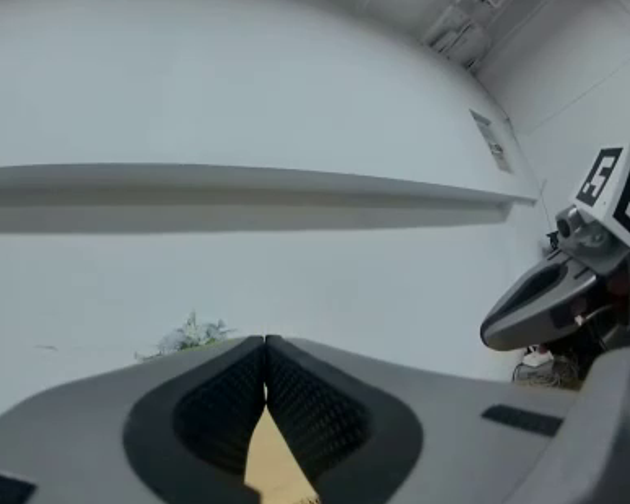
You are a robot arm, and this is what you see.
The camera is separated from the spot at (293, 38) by 37.9 inches.
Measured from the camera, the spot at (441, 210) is 54.6 inches away.
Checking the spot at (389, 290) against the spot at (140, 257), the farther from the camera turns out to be the spot at (389, 290).
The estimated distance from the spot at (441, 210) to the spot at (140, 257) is 58.6 inches.
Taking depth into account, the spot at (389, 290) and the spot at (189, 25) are 56.7 inches apart.
